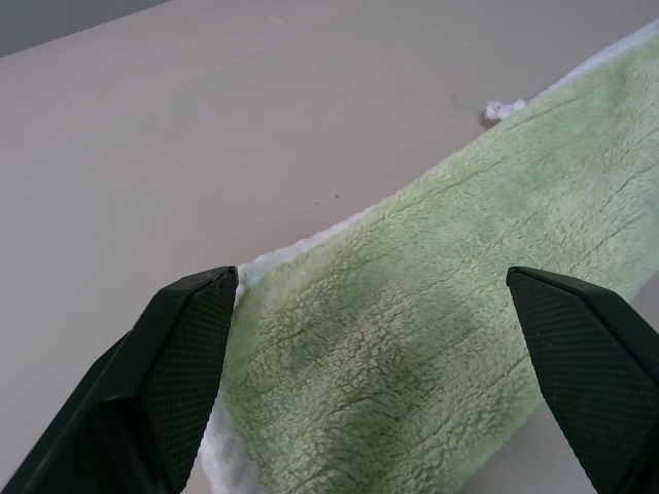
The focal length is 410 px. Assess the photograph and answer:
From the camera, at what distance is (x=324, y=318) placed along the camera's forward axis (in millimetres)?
113

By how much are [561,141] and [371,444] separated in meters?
0.142

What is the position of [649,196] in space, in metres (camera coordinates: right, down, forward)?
(0.119, -0.020, 0.149)

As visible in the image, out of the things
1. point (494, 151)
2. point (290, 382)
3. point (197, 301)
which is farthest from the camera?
point (494, 151)

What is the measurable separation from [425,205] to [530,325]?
0.187 feet

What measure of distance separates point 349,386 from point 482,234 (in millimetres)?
70

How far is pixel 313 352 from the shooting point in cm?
11.0

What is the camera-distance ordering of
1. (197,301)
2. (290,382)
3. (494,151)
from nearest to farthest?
(197,301)
(290,382)
(494,151)

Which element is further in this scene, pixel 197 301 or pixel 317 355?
pixel 317 355

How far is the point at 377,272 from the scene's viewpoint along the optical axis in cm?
12.6

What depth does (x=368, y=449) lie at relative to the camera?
97mm

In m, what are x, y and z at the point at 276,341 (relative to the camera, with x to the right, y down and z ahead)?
(-0.014, 0.025, 0.108)

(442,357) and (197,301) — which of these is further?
(442,357)

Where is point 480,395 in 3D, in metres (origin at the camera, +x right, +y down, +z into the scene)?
(0.038, 0.038, 0.103)

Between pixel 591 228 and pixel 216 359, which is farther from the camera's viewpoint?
pixel 591 228

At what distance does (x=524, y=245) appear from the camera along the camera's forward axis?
139 millimetres

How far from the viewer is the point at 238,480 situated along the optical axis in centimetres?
9.3

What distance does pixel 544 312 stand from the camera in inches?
3.46

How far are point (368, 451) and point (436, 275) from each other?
0.055 m

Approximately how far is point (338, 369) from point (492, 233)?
0.239ft

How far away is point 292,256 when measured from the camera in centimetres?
13.0

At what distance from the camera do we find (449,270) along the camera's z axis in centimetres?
12.8

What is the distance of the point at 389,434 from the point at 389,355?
0.020m
